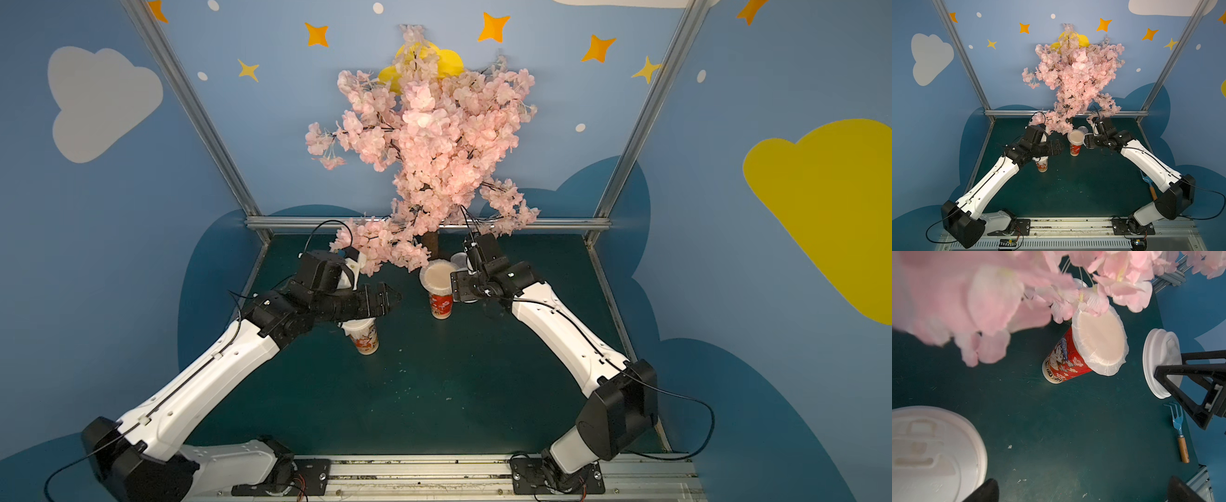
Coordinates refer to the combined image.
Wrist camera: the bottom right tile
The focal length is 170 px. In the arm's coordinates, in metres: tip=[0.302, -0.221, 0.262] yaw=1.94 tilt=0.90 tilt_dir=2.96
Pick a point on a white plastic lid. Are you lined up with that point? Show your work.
White plastic lid: at (909, 464)
Going straight down, the gripper lands at: (1004, 446)
Error right in the picture: about -0.088 m
Error up in the picture: about 0.004 m
Picture right, in the arm's axes = (cos(yaw), sin(yaw)) = (cos(1.94), sin(1.94)) = (-0.361, 0.933)
Picture up, in the arm's axes = (-sin(yaw), cos(yaw)) = (-0.933, -0.361)
Move = error right * picture right + error up * picture up = -0.088 * (-0.361, 0.933) + 0.004 * (-0.933, -0.361) = (0.028, -0.084) m
Goal = tip + move = (0.302, -0.221) + (0.028, -0.084) = (0.330, -0.305) m
Distance to move = sqrt(0.028^2 + (-0.084)^2) = 0.089 m
Lined up (within 0.02 m)? 0.089 >= 0.02, so no
